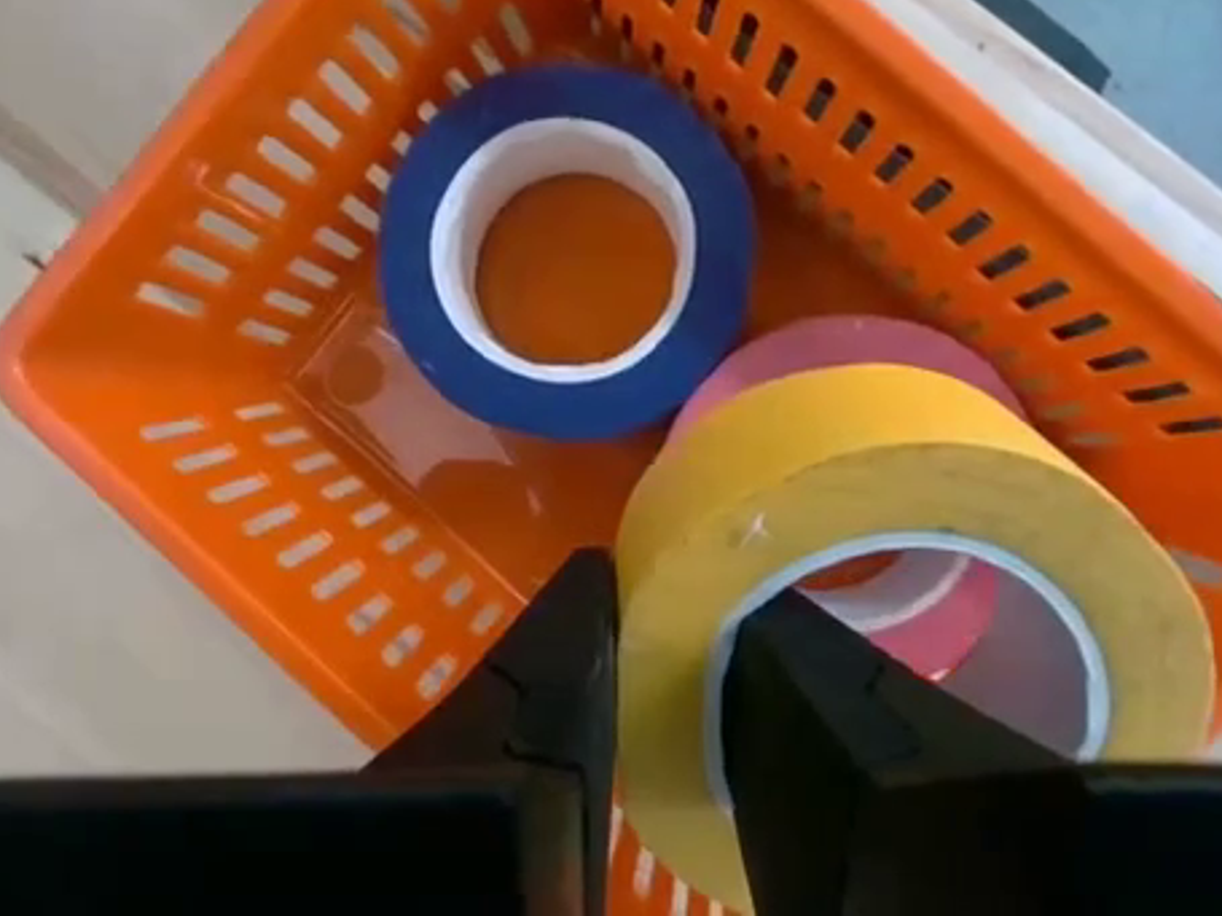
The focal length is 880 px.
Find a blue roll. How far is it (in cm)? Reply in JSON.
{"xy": [549, 122], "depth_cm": 14.3}
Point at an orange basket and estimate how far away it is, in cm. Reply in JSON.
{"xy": [369, 522], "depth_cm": 15.4}
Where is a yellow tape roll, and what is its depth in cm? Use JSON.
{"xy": [866, 458], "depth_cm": 7.9}
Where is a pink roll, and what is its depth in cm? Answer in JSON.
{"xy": [919, 605], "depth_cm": 10.8}
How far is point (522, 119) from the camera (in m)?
0.143
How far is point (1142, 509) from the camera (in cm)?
13.4
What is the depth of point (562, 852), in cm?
5.1
